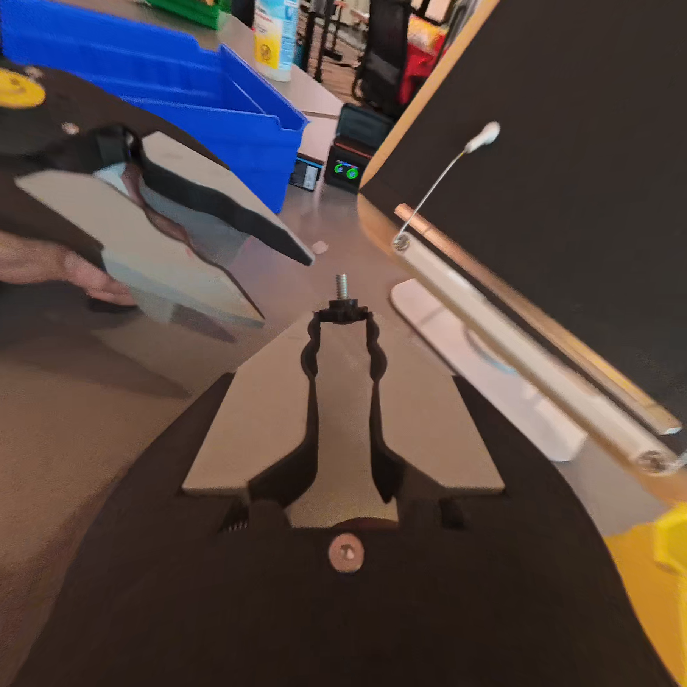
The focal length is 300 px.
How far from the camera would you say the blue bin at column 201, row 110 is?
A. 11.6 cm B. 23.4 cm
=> B.
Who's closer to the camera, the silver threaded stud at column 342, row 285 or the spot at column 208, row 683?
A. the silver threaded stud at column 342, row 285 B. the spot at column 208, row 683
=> B.
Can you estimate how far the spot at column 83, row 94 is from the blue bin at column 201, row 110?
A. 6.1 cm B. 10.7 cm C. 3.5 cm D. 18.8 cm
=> B.
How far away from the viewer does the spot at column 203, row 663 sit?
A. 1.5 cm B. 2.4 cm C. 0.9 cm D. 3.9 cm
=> D.
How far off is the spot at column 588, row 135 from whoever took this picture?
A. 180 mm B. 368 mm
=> A.
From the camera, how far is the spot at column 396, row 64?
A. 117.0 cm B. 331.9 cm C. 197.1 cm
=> C.
